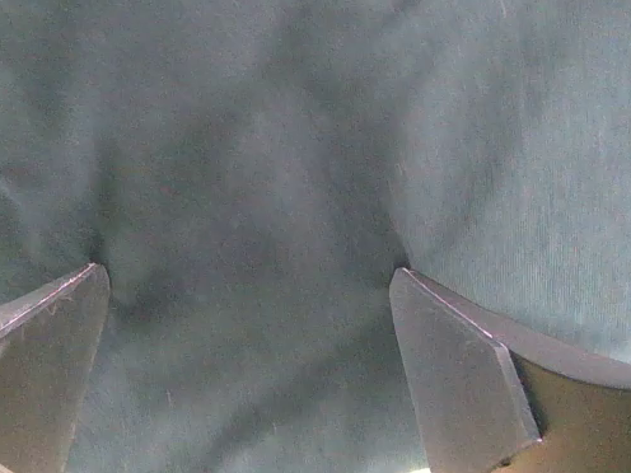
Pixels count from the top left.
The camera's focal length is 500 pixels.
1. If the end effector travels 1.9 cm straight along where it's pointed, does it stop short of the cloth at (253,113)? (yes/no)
Yes
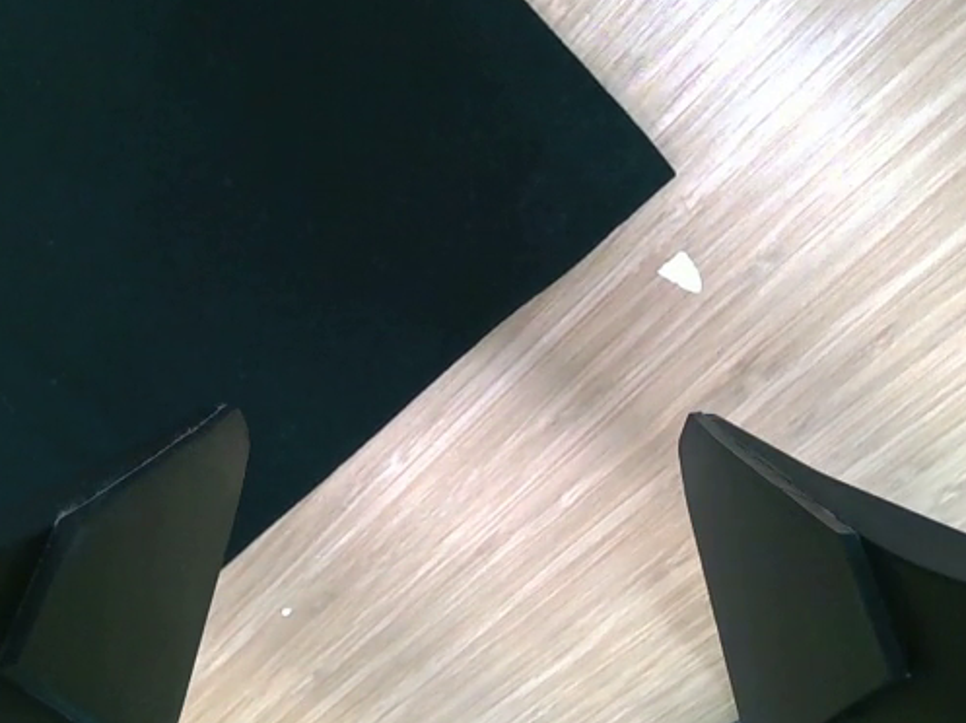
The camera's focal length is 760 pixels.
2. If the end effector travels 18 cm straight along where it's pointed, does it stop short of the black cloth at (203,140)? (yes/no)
No
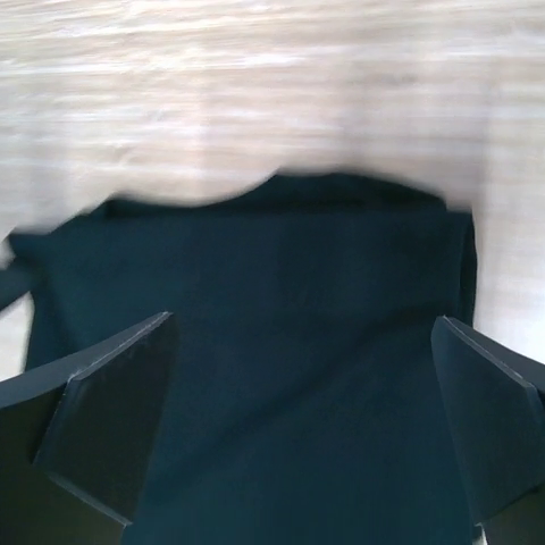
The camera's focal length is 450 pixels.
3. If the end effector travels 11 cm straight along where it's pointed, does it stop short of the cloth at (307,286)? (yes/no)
No
